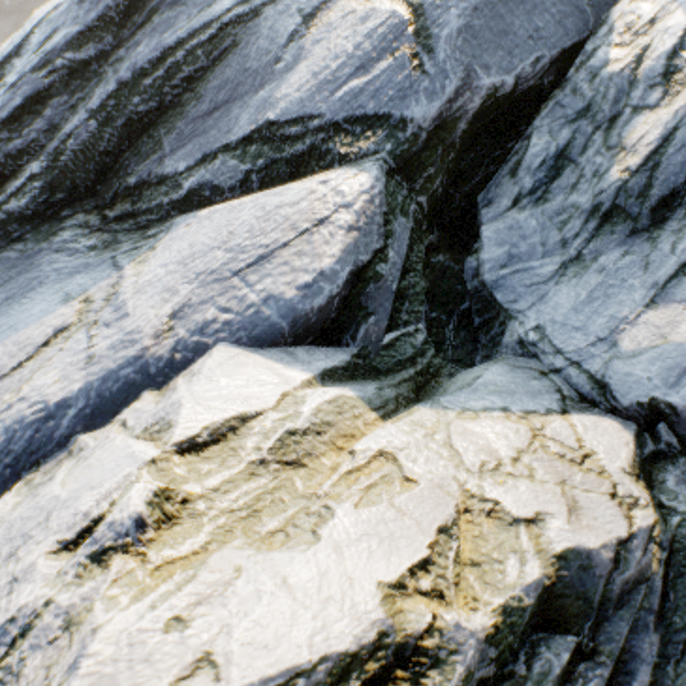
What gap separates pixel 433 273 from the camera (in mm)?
7214

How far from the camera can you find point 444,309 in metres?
7.15

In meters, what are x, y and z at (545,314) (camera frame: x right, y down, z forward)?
(2.03, -0.31, 5.87)

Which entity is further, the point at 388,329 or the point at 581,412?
the point at 388,329

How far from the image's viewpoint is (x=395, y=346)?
232 inches

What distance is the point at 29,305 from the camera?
308 inches

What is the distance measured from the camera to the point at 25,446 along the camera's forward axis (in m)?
5.77

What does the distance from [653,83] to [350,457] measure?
5.00m

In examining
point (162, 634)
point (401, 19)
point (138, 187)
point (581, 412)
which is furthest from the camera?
point (138, 187)

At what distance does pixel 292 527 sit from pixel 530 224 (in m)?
4.47

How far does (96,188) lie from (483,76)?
6.32 m

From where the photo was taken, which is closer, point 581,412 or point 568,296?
point 581,412

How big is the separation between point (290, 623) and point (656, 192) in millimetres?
4866

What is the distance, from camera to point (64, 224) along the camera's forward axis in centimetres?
922

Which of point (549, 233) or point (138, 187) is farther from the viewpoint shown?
point (138, 187)

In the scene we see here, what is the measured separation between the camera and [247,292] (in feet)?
17.7

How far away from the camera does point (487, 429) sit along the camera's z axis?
462 centimetres

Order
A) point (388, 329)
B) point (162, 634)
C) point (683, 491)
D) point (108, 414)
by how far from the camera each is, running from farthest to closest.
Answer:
1. point (388, 329)
2. point (108, 414)
3. point (683, 491)
4. point (162, 634)

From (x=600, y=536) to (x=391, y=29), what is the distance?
234 inches

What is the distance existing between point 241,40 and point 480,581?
813 centimetres

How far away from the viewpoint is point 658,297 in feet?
16.6

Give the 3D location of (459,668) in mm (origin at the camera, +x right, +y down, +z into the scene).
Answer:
(582, 1554, 3125)

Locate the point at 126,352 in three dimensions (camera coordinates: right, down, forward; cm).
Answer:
(-196, 4, 572)
